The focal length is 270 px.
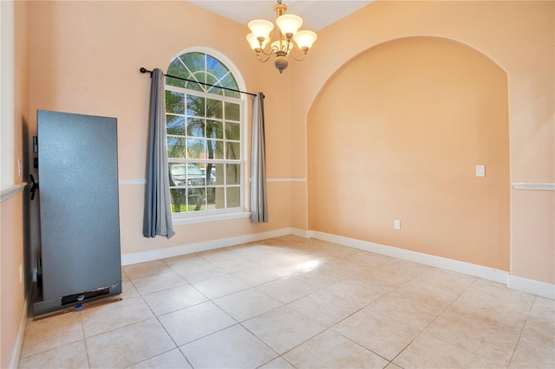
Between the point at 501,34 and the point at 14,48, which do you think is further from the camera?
the point at 501,34

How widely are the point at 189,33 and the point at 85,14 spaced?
117cm

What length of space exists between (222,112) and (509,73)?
341 cm

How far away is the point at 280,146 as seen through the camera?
4707 millimetres

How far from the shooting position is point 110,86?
3.09 m

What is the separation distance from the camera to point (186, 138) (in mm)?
3713

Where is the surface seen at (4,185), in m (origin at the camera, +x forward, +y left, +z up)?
(1.58, 1.61, -0.01)

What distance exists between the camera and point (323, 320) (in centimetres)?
201

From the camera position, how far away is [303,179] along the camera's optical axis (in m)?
4.58

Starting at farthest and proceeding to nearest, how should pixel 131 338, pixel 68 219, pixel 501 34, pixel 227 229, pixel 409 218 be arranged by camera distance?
pixel 227 229 → pixel 409 218 → pixel 501 34 → pixel 68 219 → pixel 131 338

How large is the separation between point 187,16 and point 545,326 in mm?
4874

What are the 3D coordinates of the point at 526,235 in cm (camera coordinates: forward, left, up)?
(243, -227, -46)

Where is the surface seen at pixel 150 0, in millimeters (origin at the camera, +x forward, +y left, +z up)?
(3369, 1599, 2319)

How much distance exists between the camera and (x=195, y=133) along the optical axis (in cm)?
381

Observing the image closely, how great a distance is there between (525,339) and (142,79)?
4.31m

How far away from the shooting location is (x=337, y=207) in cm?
423

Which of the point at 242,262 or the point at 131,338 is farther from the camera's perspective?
the point at 242,262

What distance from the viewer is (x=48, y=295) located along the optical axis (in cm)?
209

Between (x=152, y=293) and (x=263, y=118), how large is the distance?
9.57ft

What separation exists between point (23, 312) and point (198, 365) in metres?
1.43

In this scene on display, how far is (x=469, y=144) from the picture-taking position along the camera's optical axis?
2.86 metres

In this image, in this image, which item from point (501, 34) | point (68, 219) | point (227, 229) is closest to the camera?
point (68, 219)

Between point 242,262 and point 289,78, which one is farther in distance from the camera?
point 289,78
